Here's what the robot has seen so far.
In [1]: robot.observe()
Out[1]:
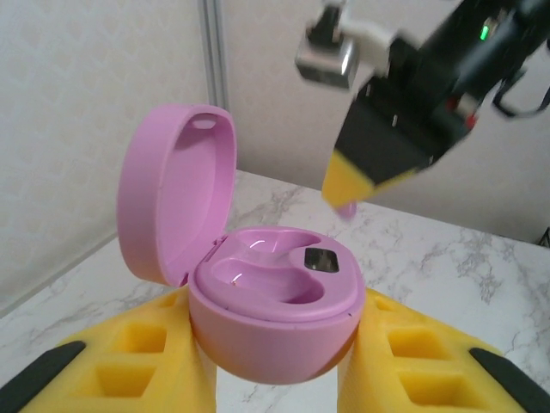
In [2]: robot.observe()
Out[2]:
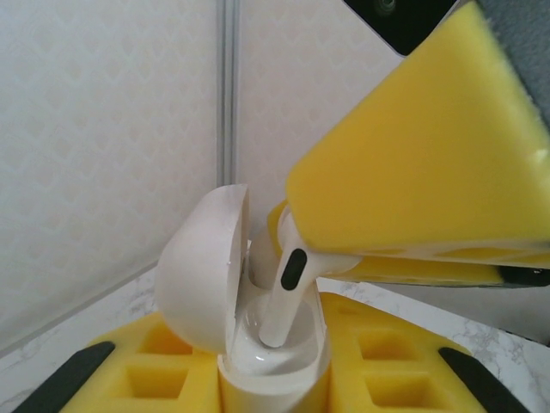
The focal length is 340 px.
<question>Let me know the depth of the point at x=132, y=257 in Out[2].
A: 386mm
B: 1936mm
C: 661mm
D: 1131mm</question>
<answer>C: 661mm</answer>
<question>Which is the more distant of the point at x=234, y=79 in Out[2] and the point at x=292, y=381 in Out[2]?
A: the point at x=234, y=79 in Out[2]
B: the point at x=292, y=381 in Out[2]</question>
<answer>A: the point at x=234, y=79 in Out[2]</answer>
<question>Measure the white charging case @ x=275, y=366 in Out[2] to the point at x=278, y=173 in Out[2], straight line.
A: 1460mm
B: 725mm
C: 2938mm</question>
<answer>B: 725mm</answer>
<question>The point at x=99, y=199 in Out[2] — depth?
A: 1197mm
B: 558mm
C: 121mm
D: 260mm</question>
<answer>B: 558mm</answer>
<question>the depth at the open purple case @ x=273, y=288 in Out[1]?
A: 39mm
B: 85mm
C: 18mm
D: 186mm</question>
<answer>B: 85mm</answer>
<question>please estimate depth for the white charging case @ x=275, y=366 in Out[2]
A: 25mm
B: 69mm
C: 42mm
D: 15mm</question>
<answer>B: 69mm</answer>
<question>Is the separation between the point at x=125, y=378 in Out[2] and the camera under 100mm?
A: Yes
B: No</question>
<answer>A: Yes</answer>
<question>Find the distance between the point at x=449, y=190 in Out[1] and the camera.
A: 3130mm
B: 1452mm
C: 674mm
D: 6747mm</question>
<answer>C: 674mm</answer>
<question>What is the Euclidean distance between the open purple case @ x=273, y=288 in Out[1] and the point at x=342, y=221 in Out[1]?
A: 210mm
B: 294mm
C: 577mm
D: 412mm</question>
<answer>C: 577mm</answer>
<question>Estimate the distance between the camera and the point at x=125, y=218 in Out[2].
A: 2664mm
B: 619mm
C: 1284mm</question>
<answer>B: 619mm</answer>
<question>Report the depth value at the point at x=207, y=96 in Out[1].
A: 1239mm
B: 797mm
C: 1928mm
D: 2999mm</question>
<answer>B: 797mm</answer>
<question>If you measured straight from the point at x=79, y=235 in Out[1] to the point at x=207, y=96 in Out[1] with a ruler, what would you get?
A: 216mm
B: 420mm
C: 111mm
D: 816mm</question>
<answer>B: 420mm</answer>
